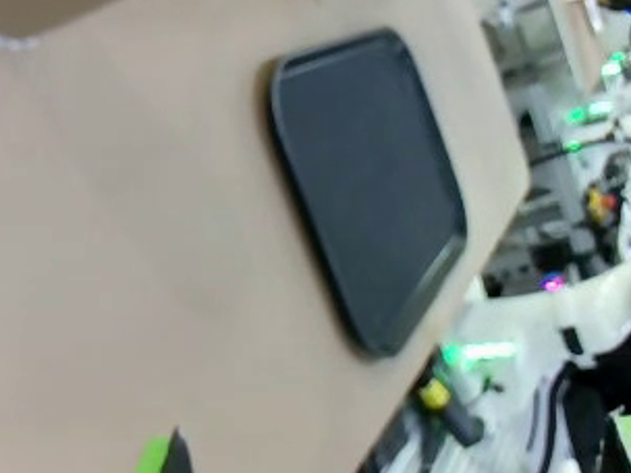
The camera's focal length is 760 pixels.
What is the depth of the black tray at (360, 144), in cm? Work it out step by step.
Actual span ≈ 26.2 cm
Edge pixels: (325, 48), (421, 313)
Span in the image = √((421 - 325)² + (313 - 48)²) = 282 px
Depth = focal length × actual span / span in the image = 760 × 26.2 / 282 = 70.6 cm
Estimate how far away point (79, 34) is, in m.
0.416
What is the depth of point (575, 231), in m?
2.660
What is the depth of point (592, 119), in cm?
272.7
